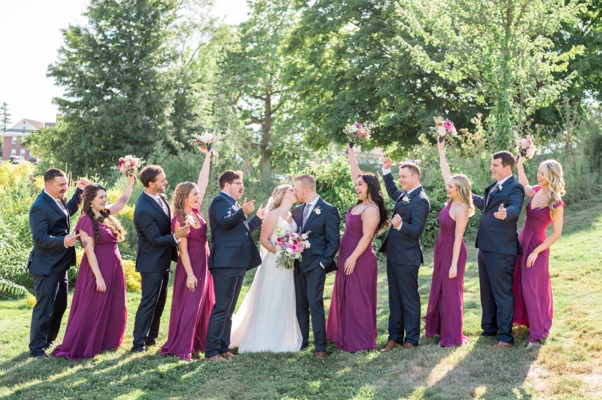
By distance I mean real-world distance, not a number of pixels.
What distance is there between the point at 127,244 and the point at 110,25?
14644 millimetres

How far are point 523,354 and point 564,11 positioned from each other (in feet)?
34.2

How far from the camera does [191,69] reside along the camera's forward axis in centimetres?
2653

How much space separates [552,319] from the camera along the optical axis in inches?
295

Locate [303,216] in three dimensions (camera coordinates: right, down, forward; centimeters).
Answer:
(3, 20, 695)

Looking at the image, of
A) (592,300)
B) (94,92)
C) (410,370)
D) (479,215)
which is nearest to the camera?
(410,370)

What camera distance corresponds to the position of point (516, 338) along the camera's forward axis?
271 inches

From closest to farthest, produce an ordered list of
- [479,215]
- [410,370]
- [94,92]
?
1. [410,370]
2. [479,215]
3. [94,92]

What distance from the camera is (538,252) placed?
259 inches

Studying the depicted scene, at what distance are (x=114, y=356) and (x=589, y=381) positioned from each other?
513 centimetres

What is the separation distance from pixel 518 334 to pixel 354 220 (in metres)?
2.52

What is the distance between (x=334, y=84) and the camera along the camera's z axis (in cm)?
2541

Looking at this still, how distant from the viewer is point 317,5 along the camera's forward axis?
2550 centimetres

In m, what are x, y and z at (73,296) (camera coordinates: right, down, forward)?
(-2.70, 1.15, 6.77)

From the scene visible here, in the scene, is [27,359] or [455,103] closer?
[27,359]

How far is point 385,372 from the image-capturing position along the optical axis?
6.01 m

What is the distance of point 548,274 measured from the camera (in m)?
6.74

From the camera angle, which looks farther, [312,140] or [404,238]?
[312,140]

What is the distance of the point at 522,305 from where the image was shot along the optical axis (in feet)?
22.9

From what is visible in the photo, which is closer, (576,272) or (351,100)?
(576,272)

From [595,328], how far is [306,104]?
20958 mm

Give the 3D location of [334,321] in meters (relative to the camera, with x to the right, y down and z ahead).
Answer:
(0.43, 1.57, 7.34)

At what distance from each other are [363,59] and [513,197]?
18405mm
